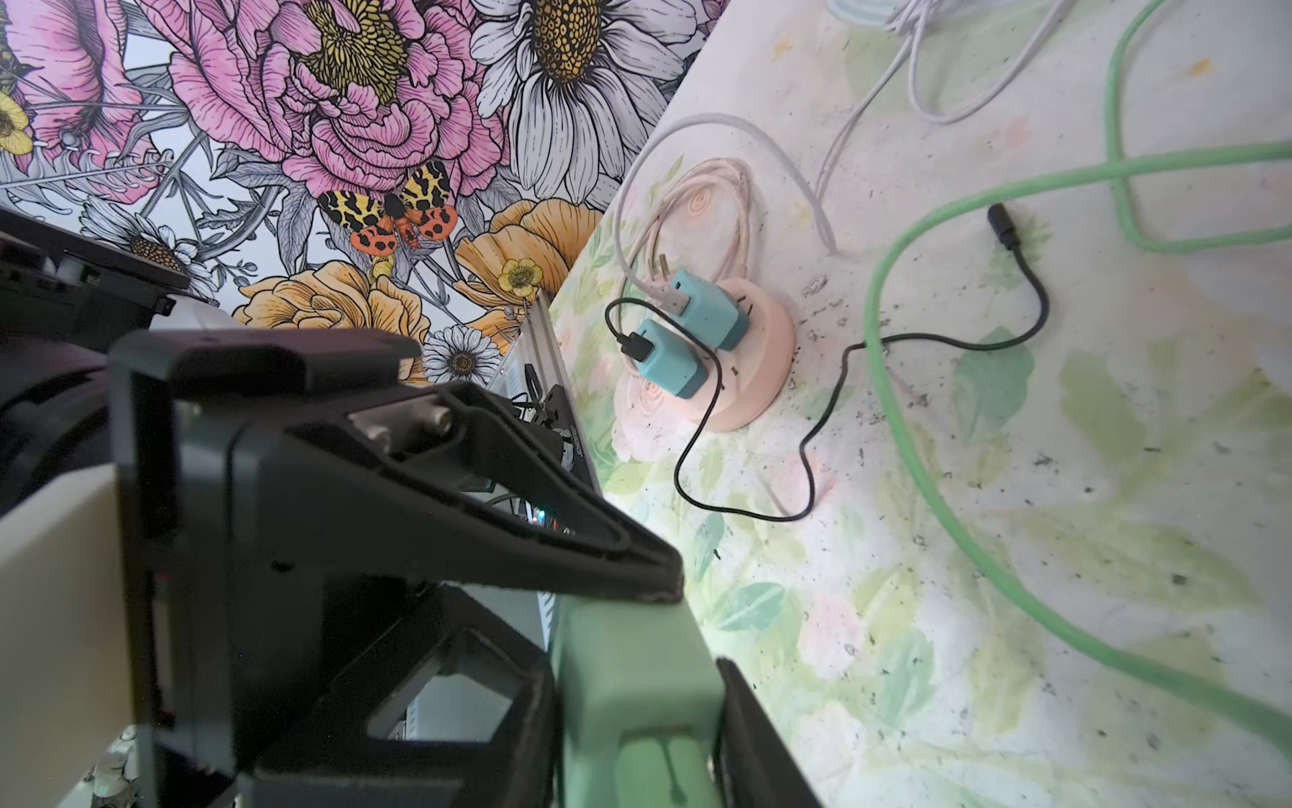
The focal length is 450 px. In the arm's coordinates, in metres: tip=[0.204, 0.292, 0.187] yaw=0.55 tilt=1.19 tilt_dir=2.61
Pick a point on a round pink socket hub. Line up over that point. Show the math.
Round pink socket hub: pixel (751, 364)
Spot straight below the gripper: (940, 683)
Error right in the image ~ -0.048 m
Error up in the image ~ 0.168 m
Image right, in the arm's axes = (cos(yaw), sin(yaw)) = (cos(0.55), sin(0.55)) = (0.853, 0.523)
Image up, in the arm's axes = (-sin(yaw), cos(yaw)) = (-0.523, 0.853)
Move = error right * image right + error up * image up = -0.048 * (0.853, 0.523) + 0.168 * (-0.523, 0.853) = (-0.129, 0.118) m
Goal = tip + move = (0.204, 0.292) + (-0.129, 0.118) = (0.075, 0.410) m
Distance to move = sqrt((-0.129)**2 + 0.118**2) = 0.175 m
Lined up already (within 0.02 m)? 0.175 >= 0.02, so no
